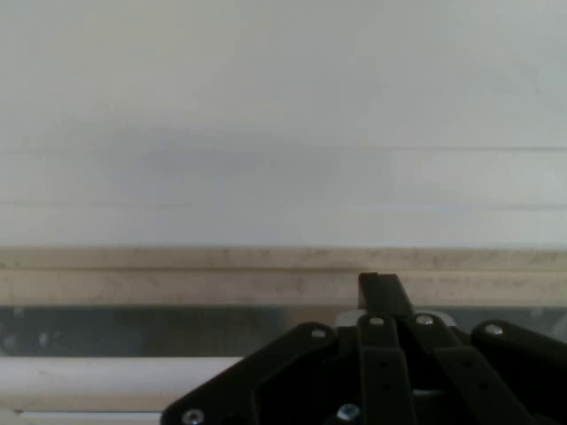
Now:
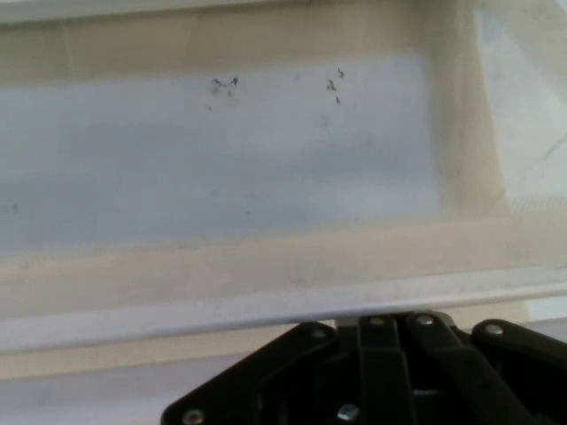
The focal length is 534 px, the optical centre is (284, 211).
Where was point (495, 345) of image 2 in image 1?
on the gripper
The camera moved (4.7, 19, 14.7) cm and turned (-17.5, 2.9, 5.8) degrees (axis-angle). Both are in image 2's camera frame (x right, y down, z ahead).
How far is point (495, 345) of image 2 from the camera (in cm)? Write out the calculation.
In image 1: it moves with the camera, so can't triangulate
Estimated depth: about 12.8 cm
